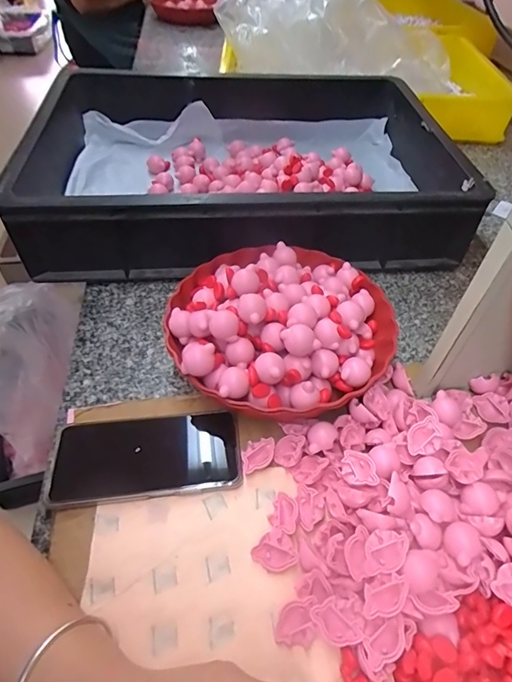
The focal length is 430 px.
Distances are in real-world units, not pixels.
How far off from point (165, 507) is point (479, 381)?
325 millimetres

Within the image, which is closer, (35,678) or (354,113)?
(35,678)

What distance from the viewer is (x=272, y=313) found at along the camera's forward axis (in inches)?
16.57

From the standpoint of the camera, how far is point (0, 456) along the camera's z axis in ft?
3.570

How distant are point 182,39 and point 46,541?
4.349 ft

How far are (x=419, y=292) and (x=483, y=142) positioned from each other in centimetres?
52.2

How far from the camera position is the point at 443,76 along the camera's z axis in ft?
2.902

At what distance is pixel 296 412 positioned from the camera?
0.385 meters

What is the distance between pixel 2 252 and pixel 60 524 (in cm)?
139.2

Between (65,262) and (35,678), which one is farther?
(65,262)

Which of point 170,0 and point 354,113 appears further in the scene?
point 170,0

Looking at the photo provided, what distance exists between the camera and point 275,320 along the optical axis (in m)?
0.424

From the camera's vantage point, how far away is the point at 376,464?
0.361m

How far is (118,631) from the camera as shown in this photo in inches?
12.75

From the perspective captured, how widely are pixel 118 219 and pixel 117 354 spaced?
150 mm

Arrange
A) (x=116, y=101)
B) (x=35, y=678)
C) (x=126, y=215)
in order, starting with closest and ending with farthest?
1. (x=35, y=678)
2. (x=126, y=215)
3. (x=116, y=101)

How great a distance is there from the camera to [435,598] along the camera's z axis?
304 mm

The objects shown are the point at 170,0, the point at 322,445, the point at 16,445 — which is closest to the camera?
the point at 322,445

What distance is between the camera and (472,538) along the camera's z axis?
12.62 inches

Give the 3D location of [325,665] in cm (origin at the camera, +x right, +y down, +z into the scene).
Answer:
(5.0, 22.9, 30.5)

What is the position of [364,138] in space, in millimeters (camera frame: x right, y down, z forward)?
(212, -392, 807)

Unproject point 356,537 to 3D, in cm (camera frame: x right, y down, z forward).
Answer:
(7.9, 15.4, 33.4)

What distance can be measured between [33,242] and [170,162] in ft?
1.064
